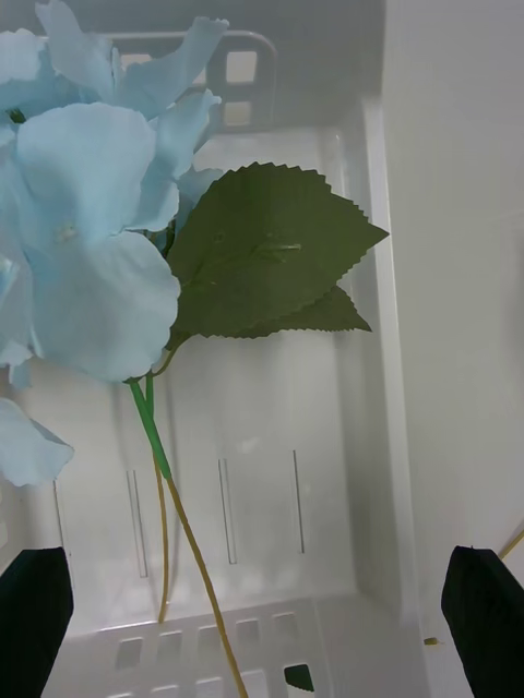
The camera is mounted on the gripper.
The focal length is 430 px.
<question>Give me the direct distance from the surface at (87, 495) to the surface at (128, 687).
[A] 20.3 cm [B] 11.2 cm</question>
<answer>[B] 11.2 cm</answer>
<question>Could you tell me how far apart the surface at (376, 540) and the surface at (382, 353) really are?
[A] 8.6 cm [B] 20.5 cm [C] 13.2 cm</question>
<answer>[C] 13.2 cm</answer>
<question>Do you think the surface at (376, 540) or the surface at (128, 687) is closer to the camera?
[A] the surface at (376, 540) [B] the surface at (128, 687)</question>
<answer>[B] the surface at (128, 687)</answer>
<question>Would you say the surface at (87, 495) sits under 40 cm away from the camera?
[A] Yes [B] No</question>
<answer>[A] Yes</answer>
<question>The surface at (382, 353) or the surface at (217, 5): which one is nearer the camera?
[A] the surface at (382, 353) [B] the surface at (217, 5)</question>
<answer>[B] the surface at (217, 5)</answer>
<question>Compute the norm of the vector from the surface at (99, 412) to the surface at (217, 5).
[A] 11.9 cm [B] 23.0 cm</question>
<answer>[B] 23.0 cm</answer>
